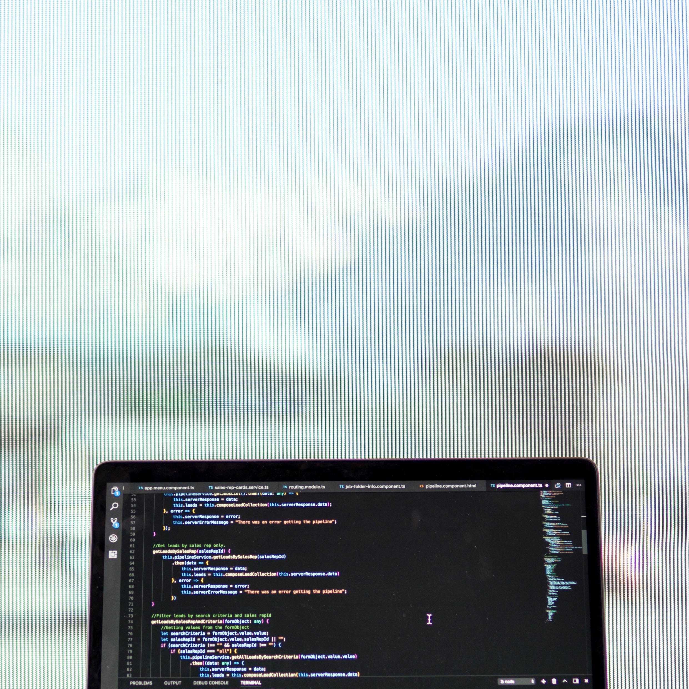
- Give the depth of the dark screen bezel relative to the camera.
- around 31.8 inches
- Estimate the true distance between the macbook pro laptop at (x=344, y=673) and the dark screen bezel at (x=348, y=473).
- around 4.6 inches
